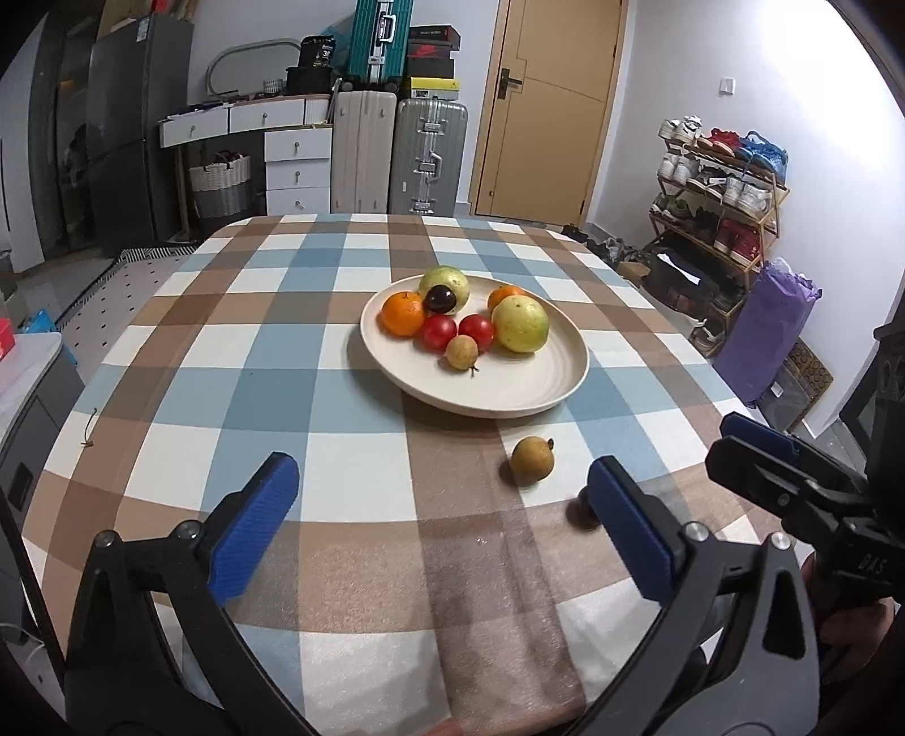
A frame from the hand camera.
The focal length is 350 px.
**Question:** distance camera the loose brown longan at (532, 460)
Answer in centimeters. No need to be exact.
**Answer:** 20 centimeters

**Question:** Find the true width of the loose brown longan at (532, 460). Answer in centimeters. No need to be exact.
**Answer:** 3 centimeters

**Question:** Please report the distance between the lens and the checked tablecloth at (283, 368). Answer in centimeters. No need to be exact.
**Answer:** 26 centimeters

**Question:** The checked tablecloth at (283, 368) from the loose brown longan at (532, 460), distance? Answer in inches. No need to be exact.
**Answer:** 8 inches

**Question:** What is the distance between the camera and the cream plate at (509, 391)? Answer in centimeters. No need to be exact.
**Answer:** 27 centimeters

